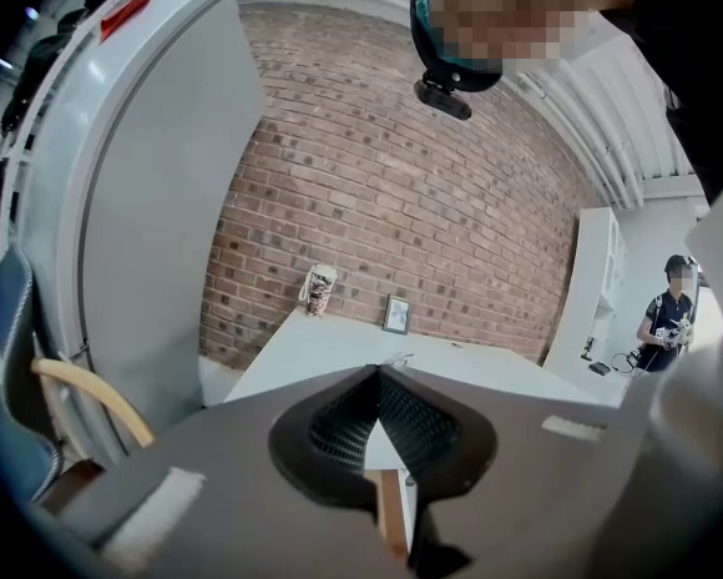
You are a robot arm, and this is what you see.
3D distance between pixel column 238, row 429 and pixel column 403, row 287 ... 77 cm
desk pixel ... column 333, row 357
estimated depth of pixel column 244, row 377 ... 28 cm
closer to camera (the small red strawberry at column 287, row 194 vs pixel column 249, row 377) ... no small red strawberry in this image
